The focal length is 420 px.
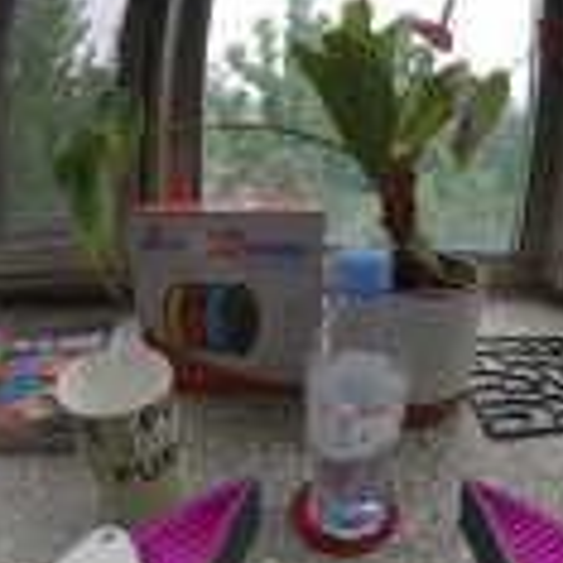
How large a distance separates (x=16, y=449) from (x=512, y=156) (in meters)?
0.934

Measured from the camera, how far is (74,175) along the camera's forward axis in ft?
1.180

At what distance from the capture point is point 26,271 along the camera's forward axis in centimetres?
70.1

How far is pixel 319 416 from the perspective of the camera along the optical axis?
243mm

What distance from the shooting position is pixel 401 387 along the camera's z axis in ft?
0.766

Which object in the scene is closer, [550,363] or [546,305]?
[550,363]

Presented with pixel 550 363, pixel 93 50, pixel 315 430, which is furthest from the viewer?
pixel 93 50

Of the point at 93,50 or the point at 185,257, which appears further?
the point at 93,50

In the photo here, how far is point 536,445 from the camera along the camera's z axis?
36.2cm

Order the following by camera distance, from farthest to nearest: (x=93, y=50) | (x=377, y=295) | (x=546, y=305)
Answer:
(x=546, y=305) → (x=93, y=50) → (x=377, y=295)

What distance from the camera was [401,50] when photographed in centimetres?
63.7

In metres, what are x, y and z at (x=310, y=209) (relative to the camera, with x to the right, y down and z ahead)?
(0.027, -0.072, 0.417)

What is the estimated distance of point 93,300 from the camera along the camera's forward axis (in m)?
0.765

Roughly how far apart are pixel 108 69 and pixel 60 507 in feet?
2.279

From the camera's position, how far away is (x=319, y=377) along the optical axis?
0.237 metres

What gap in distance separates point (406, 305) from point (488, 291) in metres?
0.527

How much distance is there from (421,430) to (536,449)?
12.9cm

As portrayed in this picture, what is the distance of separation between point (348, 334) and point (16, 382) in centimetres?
45.8

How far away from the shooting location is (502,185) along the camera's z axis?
74.3cm

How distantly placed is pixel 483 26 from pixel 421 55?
6.36 inches

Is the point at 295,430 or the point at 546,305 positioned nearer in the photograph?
the point at 295,430

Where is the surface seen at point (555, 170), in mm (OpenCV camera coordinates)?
(531, -239, 691)

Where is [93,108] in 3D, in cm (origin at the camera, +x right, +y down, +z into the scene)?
(-36.5, -32.7, 68.2)
